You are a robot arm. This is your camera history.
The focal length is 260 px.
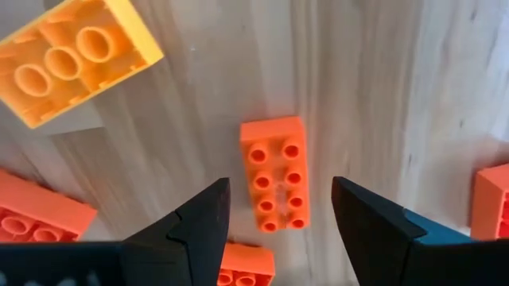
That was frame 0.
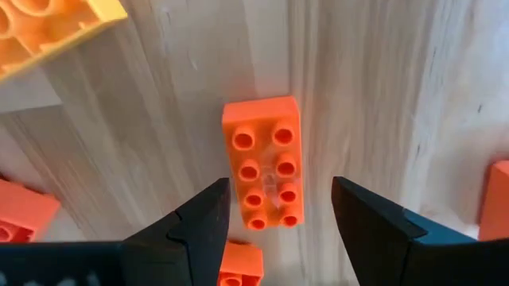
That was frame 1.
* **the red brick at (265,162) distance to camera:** 0.11 metres
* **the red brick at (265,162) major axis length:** 0.06 metres
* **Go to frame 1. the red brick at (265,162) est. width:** 0.03 metres
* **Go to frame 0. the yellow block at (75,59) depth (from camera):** 0.10 metres
